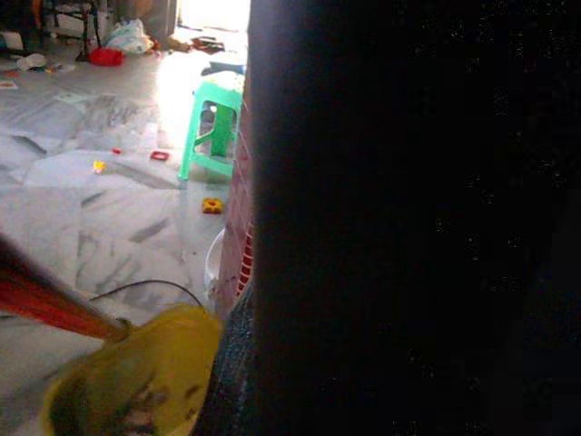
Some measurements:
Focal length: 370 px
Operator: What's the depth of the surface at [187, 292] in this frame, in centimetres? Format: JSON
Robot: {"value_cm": 102.6}
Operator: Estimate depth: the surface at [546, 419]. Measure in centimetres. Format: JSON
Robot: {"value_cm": 6.1}
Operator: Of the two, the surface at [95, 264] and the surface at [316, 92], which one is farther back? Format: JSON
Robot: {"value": "surface at [95, 264]"}
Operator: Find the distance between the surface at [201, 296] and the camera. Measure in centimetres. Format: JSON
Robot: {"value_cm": 102.0}
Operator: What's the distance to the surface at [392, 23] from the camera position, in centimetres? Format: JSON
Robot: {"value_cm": 4.9}
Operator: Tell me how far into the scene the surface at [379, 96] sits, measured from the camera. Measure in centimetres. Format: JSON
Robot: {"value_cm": 5.1}
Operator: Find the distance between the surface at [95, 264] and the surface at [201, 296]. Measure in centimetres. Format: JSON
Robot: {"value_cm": 31.6}
